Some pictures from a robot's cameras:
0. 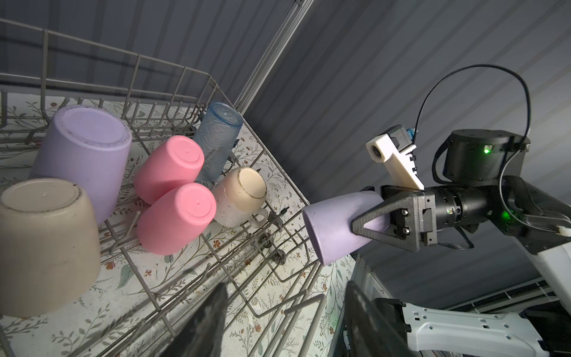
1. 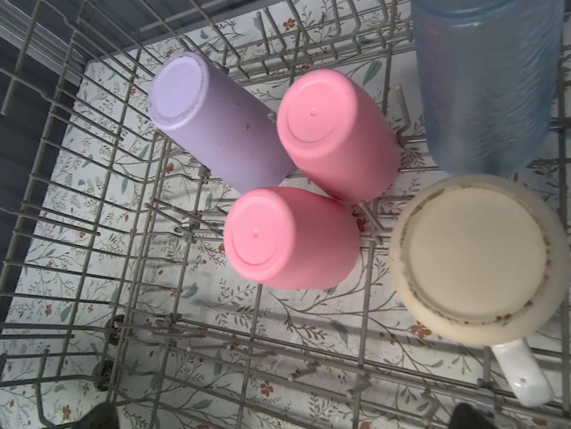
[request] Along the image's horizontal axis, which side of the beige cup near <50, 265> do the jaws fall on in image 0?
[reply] right
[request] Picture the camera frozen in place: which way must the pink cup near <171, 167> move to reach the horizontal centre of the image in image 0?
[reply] right
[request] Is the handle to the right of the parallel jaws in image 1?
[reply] yep
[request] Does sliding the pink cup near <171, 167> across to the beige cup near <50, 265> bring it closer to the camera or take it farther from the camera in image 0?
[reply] closer
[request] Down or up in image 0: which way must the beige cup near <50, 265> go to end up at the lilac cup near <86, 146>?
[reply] up
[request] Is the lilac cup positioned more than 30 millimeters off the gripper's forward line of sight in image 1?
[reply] yep
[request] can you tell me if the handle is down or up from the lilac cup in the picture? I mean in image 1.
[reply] down
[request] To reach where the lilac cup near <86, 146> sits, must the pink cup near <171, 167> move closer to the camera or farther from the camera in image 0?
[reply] closer
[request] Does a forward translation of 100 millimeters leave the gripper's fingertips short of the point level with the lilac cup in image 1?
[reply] yep
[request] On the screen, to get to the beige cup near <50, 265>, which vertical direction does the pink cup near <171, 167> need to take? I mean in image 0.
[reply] down
